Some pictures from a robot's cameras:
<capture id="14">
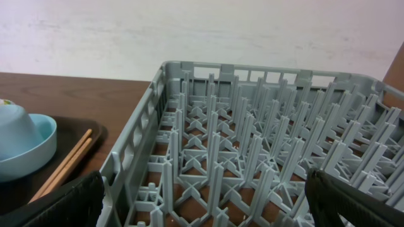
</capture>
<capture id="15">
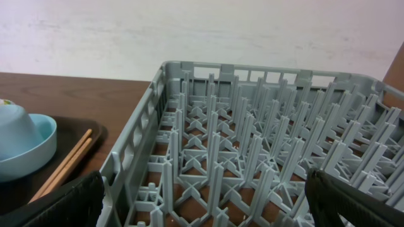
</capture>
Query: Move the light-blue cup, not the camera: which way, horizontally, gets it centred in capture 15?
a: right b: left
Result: a
